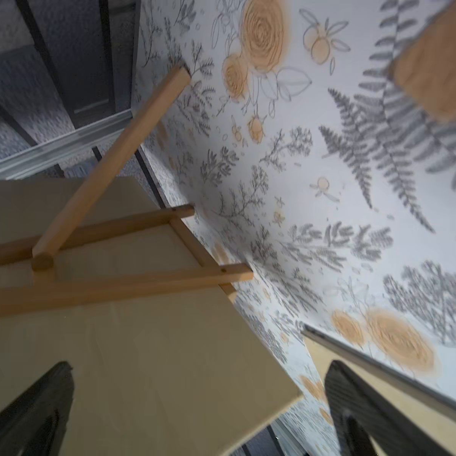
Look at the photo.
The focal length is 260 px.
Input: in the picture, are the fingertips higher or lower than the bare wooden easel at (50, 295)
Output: lower
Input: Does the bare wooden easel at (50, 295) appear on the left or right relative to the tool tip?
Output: left
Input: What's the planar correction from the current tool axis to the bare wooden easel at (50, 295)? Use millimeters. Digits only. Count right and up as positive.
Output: [-140, -71]
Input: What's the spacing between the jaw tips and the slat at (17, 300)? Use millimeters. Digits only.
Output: 214
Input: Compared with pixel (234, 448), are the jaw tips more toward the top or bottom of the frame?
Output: top
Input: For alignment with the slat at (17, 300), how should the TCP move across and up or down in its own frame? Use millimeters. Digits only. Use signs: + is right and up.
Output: [-165, -69]
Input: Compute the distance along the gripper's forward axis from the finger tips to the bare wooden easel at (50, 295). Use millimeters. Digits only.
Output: 125
